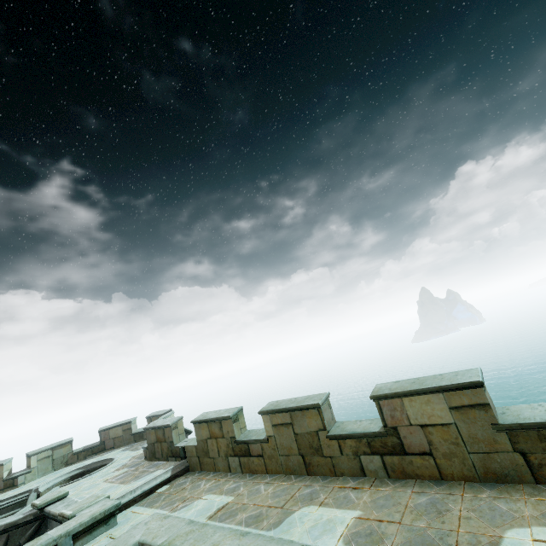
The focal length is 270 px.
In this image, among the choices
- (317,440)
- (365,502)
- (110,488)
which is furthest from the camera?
(110,488)

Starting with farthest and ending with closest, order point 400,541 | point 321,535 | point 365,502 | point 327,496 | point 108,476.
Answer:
point 108,476 → point 327,496 → point 365,502 → point 321,535 → point 400,541

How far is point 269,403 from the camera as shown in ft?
29.5

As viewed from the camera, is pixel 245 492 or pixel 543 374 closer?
pixel 245 492

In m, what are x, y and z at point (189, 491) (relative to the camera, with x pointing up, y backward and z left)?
(-7.05, -8.80, 2.68)

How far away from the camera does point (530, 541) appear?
3801 millimetres

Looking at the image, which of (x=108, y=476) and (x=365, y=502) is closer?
(x=365, y=502)

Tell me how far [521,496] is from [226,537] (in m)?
5.14

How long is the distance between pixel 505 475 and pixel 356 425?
9.77 feet

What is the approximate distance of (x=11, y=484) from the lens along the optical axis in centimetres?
1516

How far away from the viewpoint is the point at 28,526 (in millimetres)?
9609

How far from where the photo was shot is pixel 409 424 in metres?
6.10

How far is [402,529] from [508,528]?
155 cm

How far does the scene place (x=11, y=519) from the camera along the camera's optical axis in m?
9.68

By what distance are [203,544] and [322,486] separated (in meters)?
3.19

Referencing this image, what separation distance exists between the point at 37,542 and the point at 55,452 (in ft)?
43.6

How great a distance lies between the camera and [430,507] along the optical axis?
16.4 feet

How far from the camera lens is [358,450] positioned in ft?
22.1

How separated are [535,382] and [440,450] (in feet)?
336

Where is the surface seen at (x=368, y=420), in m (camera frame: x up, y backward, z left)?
(-3.84, -7.12, -2.50)

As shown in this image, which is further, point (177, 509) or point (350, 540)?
point (177, 509)

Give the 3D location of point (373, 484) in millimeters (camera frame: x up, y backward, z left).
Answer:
(-4840, -6258, -2298)

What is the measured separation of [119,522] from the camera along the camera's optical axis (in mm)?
8094
